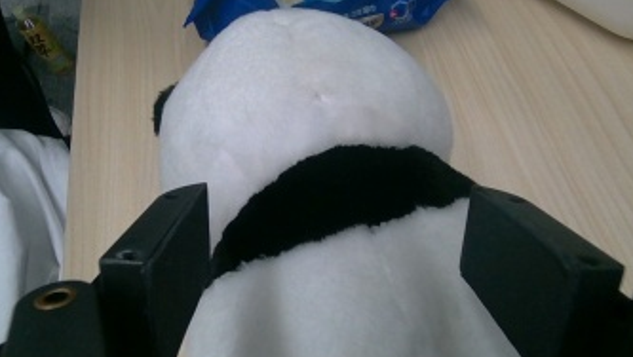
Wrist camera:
Determine whether pixel column 601, row 6 or pixel column 346, row 107 is closer to the camera.
Options: pixel column 346, row 107 | pixel column 601, row 6
pixel column 346, row 107

If I'm looking through this camera, how far away is pixel column 61, row 150?
Options: 8.0 inches | 15.4 inches
15.4 inches

Is pixel column 267, row 333 nearer to the camera than pixel column 402, row 0, or the other way round?
Options: pixel column 267, row 333 | pixel column 402, row 0
pixel column 267, row 333

Find the real distance, not the image one, between pixel column 40, row 73 and pixel column 601, row 6.
Options: 51.1 inches | 197.1 inches | 26.0 inches | 100.4 inches
51.1 inches

Distance of pixel column 584, row 133 relative to pixel column 402, row 0?
Options: 1.4 inches | 5.8 inches | 2.9 inches
5.8 inches

Which of the two, pixel column 40, row 73 or pixel column 584, row 133, is further from the camera?
Options: pixel column 584, row 133 | pixel column 40, row 73
pixel column 40, row 73

Let me check the distance from pixel column 267, row 333 to pixel column 61, row 150.
Options: 36.1 inches | 14.7 inches | 23.0 inches | 9.3 inches
14.7 inches

